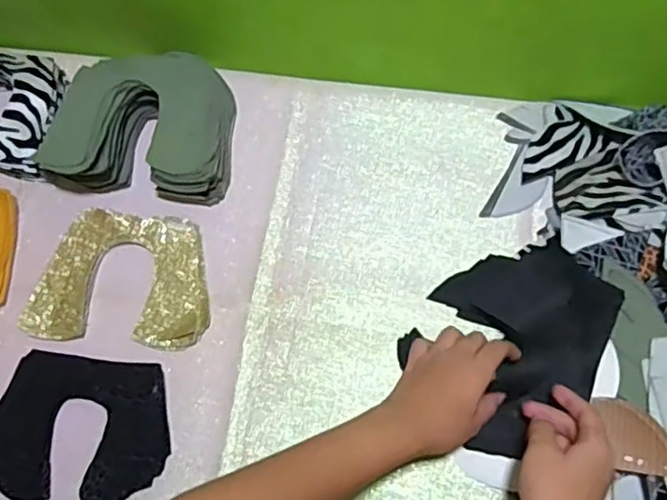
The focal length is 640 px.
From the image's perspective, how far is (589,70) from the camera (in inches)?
25.21

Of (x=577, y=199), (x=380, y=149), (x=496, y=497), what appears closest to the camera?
(x=496, y=497)

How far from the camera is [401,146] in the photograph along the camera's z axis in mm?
677

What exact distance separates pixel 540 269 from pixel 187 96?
14.56 inches

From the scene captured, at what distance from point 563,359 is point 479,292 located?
0.301ft

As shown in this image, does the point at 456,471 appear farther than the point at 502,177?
No

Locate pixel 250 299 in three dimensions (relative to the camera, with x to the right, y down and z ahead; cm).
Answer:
(-8.0, 4.8, 61.4)

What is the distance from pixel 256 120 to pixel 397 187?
0.17 meters

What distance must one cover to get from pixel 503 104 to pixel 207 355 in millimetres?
402

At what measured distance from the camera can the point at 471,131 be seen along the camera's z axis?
2.213 feet

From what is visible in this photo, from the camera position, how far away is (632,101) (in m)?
0.66

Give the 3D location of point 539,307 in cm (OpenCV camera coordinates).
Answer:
(17.6, 4.9, 54.6)

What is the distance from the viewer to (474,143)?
667 millimetres

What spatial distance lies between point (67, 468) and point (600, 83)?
633 millimetres

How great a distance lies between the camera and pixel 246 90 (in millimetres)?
714

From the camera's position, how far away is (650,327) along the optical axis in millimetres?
548

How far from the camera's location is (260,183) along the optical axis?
26.46 inches

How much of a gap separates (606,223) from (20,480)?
0.57 meters

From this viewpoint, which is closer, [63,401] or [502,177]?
[63,401]

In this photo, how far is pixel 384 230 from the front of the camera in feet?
2.09

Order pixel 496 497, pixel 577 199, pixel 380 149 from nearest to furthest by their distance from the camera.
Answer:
pixel 496 497 < pixel 577 199 < pixel 380 149

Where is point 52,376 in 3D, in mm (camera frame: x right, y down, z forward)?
(-255, 115, 581)

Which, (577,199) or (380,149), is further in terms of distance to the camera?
(380,149)
